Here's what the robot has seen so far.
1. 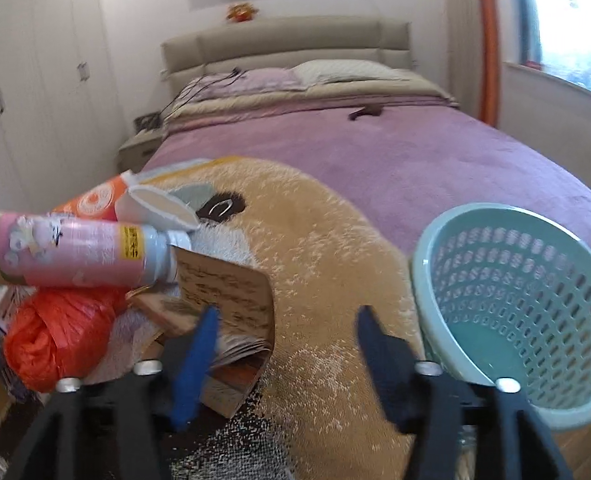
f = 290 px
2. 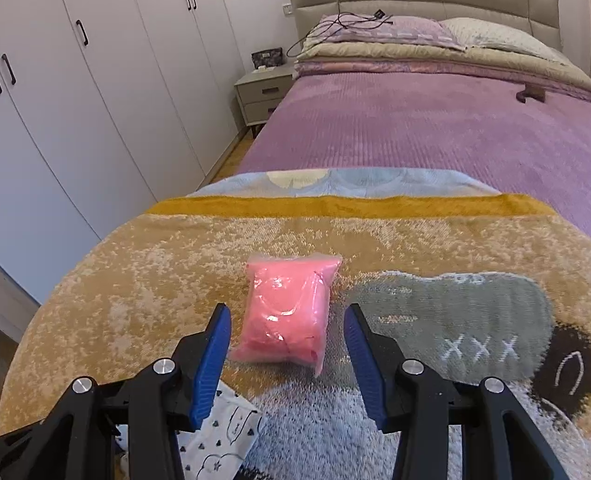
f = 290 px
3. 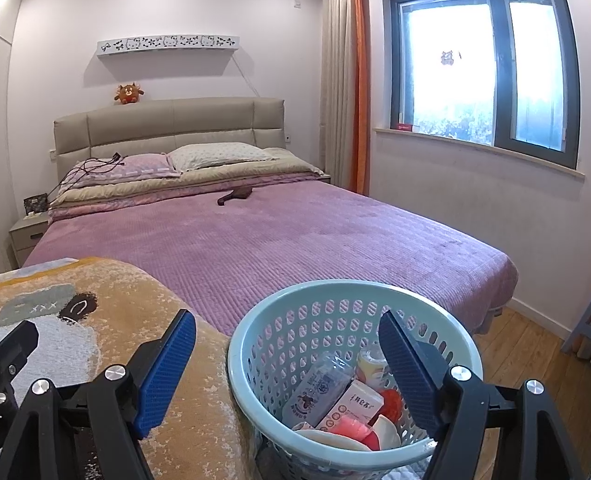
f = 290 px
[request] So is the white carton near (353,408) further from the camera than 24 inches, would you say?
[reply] no
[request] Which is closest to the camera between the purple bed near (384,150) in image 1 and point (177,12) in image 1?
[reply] The purple bed near (384,150) in image 1 is nearer.
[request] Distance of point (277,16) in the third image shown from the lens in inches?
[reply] About 80.3 inches from the camera.
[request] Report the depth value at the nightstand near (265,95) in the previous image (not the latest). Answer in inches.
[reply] Roughly 66.1 inches from the viewpoint.
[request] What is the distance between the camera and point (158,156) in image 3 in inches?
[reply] About 62.0 inches.
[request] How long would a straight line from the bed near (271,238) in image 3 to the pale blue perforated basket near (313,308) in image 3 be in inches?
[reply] Roughly 23.5 inches in a straight line.
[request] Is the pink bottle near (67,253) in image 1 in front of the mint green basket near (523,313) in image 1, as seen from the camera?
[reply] yes
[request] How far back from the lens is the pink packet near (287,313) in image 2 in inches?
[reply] 5.2 inches, roughly.
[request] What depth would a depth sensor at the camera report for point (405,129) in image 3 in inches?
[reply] I'd say 75.1 inches.
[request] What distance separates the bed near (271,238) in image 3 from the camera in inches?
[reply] Depth: 37.9 inches.
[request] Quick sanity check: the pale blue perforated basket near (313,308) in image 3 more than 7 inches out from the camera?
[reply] yes
